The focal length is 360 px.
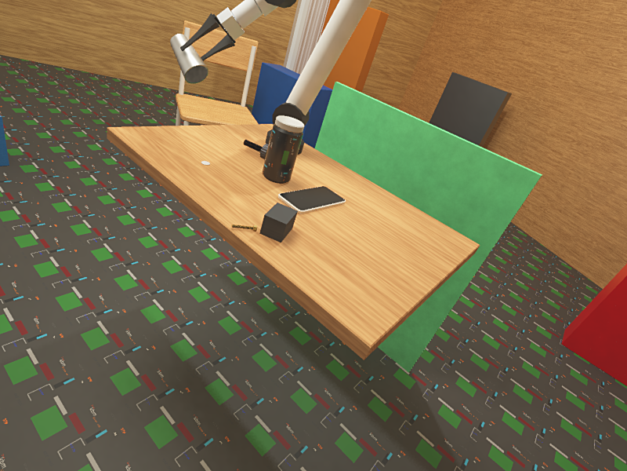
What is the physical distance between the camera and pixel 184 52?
96.6 centimetres

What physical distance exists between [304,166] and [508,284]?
1975 millimetres

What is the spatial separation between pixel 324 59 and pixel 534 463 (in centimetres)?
152.6

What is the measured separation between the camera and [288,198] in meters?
0.779

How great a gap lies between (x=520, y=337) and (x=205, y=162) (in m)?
1.881

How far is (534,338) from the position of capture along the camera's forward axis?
1.952 m

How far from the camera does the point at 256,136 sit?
107.0 centimetres

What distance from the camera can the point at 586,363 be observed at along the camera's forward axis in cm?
190.0

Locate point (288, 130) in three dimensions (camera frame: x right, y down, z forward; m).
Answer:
(-0.053, -0.225, 0.777)

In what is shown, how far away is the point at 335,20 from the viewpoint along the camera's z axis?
85.7 cm

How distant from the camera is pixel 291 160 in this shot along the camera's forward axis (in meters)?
0.819

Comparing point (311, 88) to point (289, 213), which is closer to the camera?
point (289, 213)

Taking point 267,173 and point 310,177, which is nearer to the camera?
point 267,173

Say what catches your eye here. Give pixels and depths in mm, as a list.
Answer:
- bolt [257, 147]: 937 mm
- jar [283, 149]: 796 mm
- phone [311, 199]: 806 mm
- block [278, 222]: 626 mm

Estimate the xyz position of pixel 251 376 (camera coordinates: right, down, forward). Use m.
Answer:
(-0.214, 0.490, 1.260)

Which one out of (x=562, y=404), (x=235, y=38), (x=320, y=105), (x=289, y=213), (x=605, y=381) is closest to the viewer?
(x=289, y=213)

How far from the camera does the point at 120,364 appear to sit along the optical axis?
3.796 ft

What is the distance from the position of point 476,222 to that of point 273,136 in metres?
0.744
